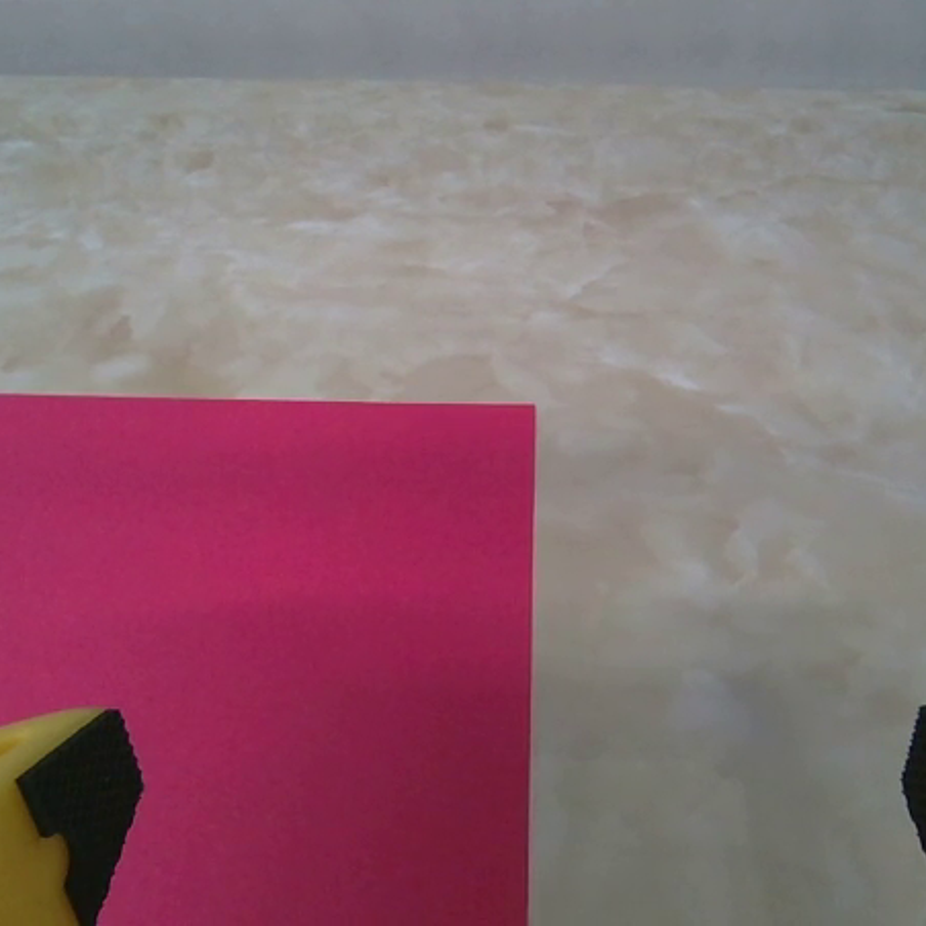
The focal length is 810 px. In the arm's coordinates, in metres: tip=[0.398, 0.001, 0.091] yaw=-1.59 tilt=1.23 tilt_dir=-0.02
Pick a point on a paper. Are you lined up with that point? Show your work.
Paper: at (285, 582)
Spot straight below the gripper: below the image
Offset right in the image ≈ -0.060 m
Offset up in the image ≈ 0.078 m
Image right, in the arm's axes = (cos(yaw), sin(yaw)) = (cos(-1.59), sin(-1.59)) = (-0.019, -1.000)
Image up, in the arm's axes = (-sin(yaw), cos(yaw)) = (1.000, -0.019)
Move = offset right · image right + offset up · image up = -0.060 · (-0.019, -1.000) + 0.078 · (1.000, -0.019) = (0.079, 0.059) m
Target = tip + move = (0.398, 0.001) + (0.079, 0.059) = (0.477, 0.060) m
Length of the move = √(0.079² + 0.059²) = 0.099 m
Lined up (within 0.02 m)? 0.099 ≥ 0.02, so no
